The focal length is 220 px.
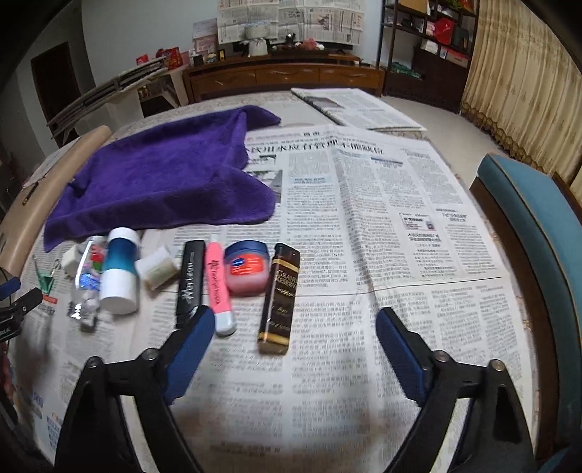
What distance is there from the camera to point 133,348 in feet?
0.443

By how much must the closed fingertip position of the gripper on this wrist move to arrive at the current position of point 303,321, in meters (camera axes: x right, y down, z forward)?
(0.005, 0.015, 0.025)

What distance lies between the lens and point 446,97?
63.05 inches

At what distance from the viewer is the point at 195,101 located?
1639mm

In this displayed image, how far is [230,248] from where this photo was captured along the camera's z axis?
0.169 meters

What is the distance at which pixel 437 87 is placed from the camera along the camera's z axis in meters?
1.532

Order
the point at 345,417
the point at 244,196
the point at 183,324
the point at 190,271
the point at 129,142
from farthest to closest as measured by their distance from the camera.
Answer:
the point at 129,142 → the point at 244,196 → the point at 190,271 → the point at 183,324 → the point at 345,417

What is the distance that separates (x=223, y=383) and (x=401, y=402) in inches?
4.82

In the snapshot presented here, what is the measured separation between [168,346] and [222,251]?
4.90 inches

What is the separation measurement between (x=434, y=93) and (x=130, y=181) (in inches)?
105.24

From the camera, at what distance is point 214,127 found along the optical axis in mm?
308

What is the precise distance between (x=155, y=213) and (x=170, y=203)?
22mm

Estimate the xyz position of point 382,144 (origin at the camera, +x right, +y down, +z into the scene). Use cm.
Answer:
(13.1, -15.7, 29.5)

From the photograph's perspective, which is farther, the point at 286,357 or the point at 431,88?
the point at 431,88

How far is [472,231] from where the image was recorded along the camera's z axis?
200mm

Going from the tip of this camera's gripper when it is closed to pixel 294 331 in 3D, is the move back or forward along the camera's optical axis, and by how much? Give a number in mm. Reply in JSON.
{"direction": "forward", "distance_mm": 21}

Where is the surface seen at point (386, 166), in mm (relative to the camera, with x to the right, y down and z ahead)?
(118, -106, 260)

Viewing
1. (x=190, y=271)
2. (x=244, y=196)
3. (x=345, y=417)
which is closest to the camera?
(x=345, y=417)

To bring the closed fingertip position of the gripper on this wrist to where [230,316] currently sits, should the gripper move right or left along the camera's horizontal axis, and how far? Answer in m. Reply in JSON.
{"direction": "left", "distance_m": 0.046}

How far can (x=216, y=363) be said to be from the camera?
0.444ft

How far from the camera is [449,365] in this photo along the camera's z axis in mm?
59

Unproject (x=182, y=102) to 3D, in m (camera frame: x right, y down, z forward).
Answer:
(-1.047, -1.349, 1.551)

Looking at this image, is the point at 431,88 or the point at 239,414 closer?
the point at 239,414

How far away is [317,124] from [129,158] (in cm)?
34.3

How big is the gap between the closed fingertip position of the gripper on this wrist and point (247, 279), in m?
0.046

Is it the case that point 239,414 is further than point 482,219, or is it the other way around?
point 482,219

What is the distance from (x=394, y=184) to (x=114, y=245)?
302mm
